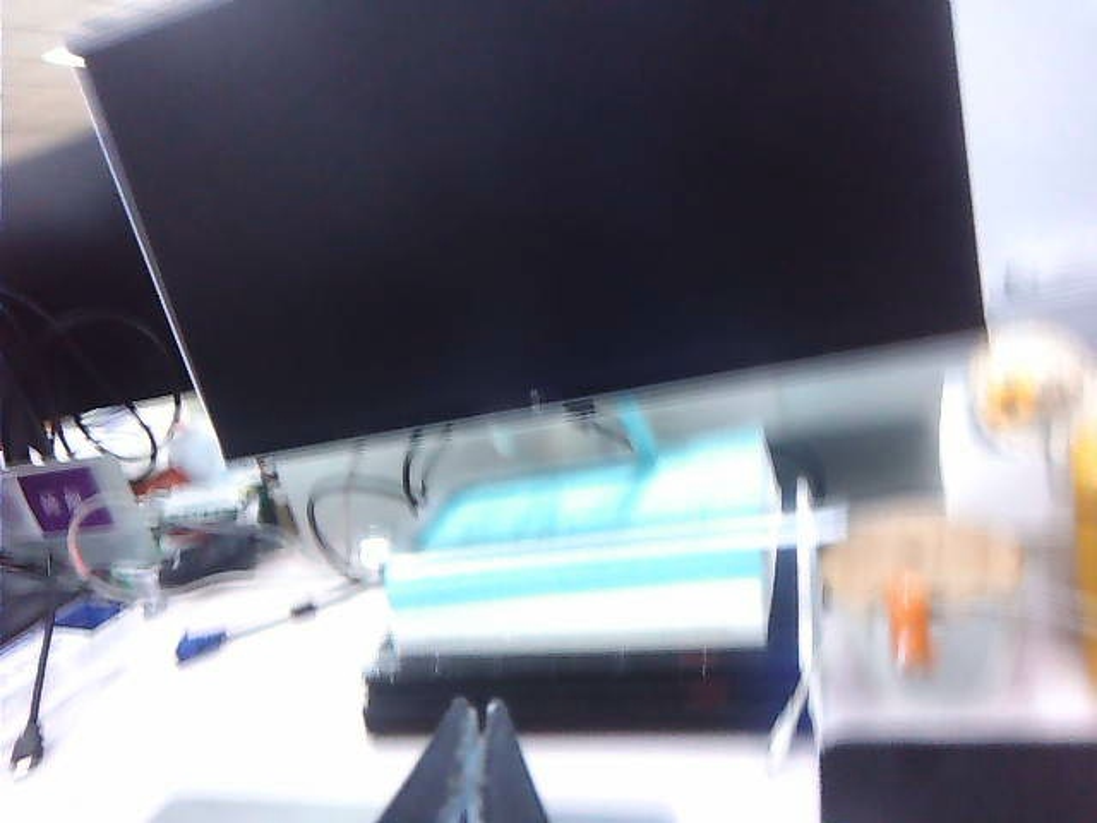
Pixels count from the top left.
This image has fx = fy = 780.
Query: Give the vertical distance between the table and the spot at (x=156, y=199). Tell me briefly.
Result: It's 37.4 centimetres up.
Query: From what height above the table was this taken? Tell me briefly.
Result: It's 32.7 centimetres up.
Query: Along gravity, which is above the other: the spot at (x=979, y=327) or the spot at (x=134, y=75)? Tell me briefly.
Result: The spot at (x=134, y=75) is higher.
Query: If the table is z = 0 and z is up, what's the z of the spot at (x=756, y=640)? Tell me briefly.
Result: It's 4.4 centimetres up.
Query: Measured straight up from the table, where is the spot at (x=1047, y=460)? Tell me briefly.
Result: Its height is 10.9 centimetres.
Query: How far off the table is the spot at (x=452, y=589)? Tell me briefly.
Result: It's 8.6 centimetres up.
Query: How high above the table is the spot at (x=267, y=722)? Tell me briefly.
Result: Its height is 0.0 centimetres.
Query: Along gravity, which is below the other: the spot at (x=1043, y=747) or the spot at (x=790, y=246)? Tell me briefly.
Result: It's the spot at (x=1043, y=747).
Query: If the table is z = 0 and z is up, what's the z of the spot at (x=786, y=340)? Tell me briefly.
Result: It's 19.8 centimetres up.
